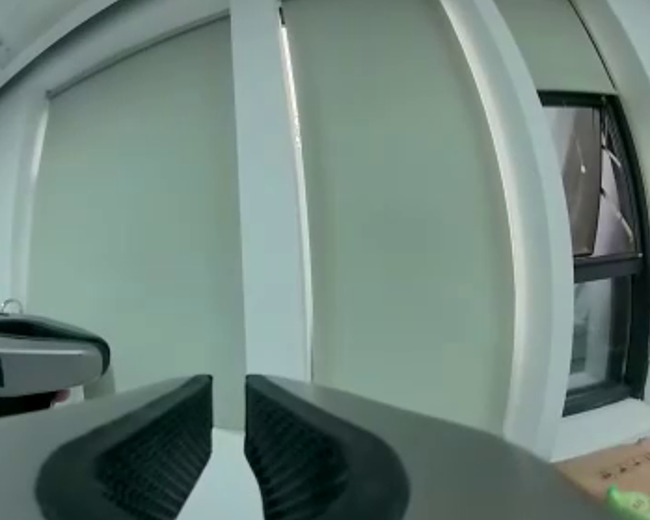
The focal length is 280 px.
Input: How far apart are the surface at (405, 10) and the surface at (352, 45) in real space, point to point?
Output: About 321 mm
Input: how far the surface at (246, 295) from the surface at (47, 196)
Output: About 1402 mm
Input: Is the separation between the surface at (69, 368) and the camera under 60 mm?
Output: No
